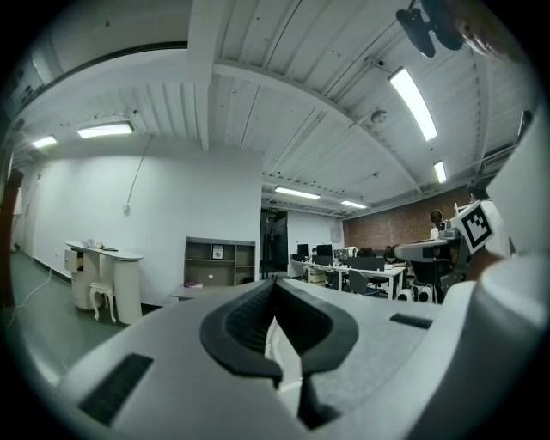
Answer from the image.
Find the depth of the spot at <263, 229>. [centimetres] 266.7 cm
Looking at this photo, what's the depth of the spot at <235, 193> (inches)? 75.4 in
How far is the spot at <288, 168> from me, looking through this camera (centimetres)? 279.3 cm
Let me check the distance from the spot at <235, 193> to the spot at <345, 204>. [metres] 4.402 m
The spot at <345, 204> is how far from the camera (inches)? 184.0 in
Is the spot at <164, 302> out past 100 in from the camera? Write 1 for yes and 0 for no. 0
